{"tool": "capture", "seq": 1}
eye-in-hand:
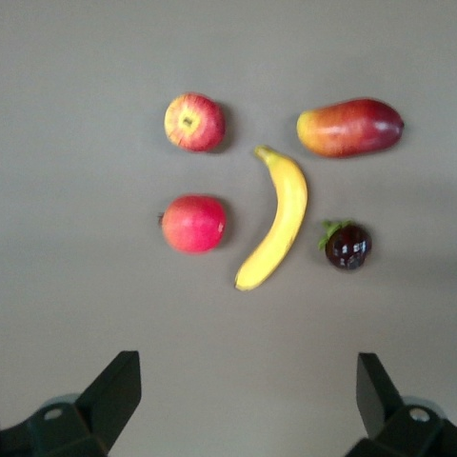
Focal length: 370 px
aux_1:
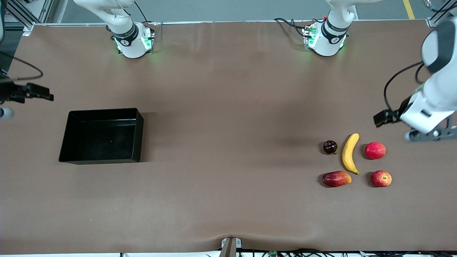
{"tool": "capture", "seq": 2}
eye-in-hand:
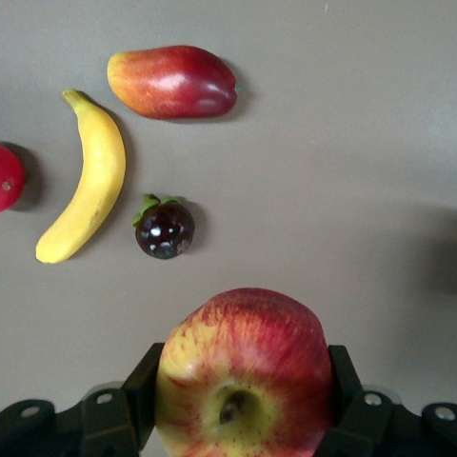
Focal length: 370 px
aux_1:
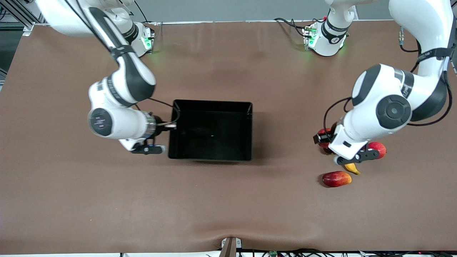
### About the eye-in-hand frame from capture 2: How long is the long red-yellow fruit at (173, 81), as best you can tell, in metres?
About 0.115 meters.

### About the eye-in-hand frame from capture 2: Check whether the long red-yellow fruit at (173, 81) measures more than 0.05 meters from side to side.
yes

